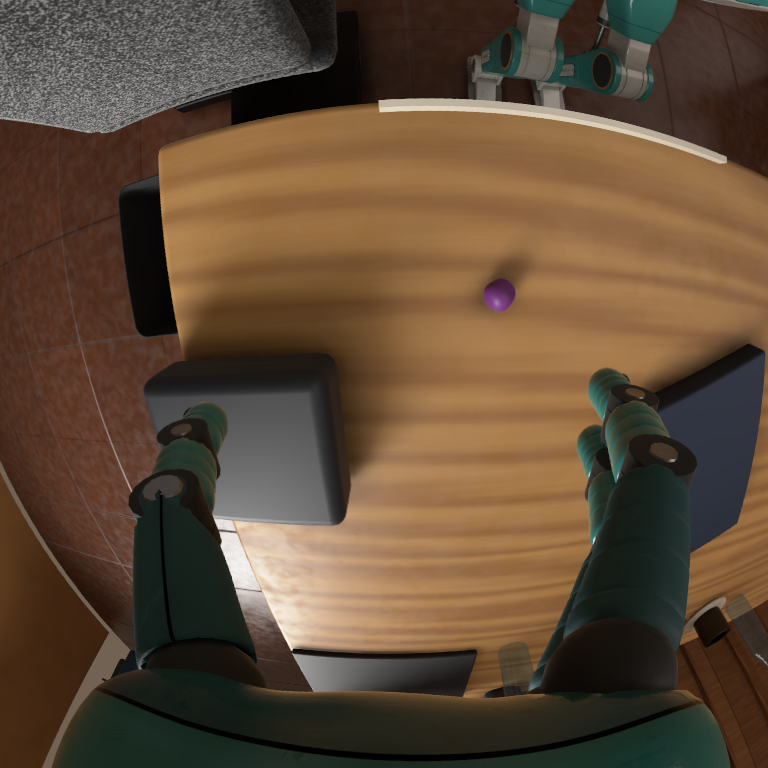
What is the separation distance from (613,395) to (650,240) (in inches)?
12.02

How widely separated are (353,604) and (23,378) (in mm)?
1925

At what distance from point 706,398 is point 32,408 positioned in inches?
93.03

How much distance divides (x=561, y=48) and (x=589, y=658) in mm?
786

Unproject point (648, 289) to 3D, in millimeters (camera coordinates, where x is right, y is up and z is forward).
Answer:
(265, 95, 298)

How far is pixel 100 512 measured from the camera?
1511mm

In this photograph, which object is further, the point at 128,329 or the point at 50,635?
the point at 50,635

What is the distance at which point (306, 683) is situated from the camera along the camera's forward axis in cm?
212.7

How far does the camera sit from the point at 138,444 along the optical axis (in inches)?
51.65

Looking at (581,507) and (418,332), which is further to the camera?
(581,507)

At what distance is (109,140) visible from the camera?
85.1 centimetres

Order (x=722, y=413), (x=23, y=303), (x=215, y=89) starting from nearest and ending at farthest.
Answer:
(x=722, y=413), (x=215, y=89), (x=23, y=303)

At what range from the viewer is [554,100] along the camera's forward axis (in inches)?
30.35

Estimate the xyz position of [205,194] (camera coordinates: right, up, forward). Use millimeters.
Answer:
(-163, 173, 281)

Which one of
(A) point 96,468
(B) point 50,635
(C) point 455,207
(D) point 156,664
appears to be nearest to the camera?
(D) point 156,664

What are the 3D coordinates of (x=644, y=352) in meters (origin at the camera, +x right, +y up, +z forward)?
(0.274, 0.033, 0.323)

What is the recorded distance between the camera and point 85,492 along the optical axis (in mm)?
1465

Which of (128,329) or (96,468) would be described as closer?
(128,329)

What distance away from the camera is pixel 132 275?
2.154 ft

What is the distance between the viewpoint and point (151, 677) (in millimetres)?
29

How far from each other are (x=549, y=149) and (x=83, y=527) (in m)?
2.579

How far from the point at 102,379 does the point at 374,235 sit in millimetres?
1454

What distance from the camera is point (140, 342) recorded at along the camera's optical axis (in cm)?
113.9
